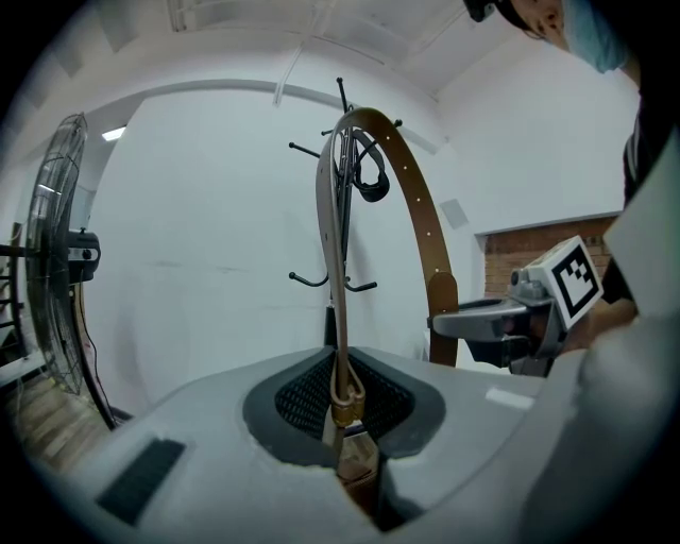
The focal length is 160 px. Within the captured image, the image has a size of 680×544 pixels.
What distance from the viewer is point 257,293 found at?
631mm

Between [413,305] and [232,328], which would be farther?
[413,305]

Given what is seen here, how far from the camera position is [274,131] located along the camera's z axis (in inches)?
25.64

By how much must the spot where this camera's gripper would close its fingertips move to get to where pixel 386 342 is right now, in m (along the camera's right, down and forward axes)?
(0.252, 0.361, 0.743)

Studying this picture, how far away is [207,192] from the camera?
55.2 cm

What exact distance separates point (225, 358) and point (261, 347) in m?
0.177

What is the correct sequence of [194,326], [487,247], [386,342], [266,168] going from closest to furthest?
[194,326]
[266,168]
[386,342]
[487,247]

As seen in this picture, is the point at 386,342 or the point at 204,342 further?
the point at 386,342

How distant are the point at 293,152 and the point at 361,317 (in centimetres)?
91.6

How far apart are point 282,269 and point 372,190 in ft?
1.573

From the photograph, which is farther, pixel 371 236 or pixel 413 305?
pixel 413 305

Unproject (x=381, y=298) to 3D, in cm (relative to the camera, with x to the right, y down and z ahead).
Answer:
(22.3, 15.0, 84.6)

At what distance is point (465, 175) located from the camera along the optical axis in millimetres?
1003

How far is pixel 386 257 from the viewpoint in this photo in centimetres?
86.2

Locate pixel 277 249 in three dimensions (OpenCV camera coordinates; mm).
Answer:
(-272, -92, 665)

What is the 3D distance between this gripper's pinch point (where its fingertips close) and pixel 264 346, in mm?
686

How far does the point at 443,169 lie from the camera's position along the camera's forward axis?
109.4cm

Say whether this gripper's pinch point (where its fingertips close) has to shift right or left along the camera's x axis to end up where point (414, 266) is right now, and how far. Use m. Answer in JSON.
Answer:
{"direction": "right", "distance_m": 0.450}

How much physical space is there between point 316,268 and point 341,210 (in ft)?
1.101

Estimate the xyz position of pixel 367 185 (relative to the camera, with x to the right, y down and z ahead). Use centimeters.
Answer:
(9.5, -30.5, 53.2)

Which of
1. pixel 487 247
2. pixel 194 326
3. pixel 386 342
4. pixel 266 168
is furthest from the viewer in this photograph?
pixel 487 247

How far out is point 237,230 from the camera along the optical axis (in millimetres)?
605

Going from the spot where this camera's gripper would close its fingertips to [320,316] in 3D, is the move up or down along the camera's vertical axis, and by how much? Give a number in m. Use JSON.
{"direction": "down", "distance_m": 0.160}

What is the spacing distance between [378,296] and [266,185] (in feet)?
2.579

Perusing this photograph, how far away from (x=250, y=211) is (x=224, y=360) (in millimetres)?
670

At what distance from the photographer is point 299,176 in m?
0.701

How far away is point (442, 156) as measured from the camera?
108.9 centimetres
